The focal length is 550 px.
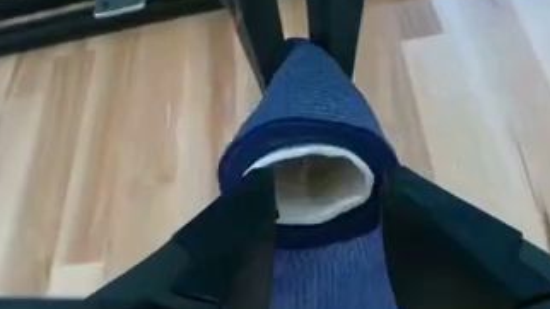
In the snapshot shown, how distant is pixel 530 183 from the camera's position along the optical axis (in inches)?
13.19

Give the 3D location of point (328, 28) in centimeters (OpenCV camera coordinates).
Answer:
(1.8, -4.4, 18.9)

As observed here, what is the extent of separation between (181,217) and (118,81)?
0.501 feet

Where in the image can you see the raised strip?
(320, 291)

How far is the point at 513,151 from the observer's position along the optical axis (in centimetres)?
34.8

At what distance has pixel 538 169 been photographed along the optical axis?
13.30 inches

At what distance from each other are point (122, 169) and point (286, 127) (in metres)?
0.319

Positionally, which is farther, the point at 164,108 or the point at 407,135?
the point at 164,108

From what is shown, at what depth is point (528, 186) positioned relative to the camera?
0.334 metres

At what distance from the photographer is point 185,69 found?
455 mm

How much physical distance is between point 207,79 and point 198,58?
2.5 centimetres

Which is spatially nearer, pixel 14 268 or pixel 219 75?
pixel 14 268

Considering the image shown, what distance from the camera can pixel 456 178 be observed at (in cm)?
34.8

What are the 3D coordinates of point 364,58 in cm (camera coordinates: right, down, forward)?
(6.7, -7.3, 41.4)

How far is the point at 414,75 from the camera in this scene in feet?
1.296

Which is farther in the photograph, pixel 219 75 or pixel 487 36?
pixel 219 75

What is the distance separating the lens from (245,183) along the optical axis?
9.7 cm

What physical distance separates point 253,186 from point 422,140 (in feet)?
0.954
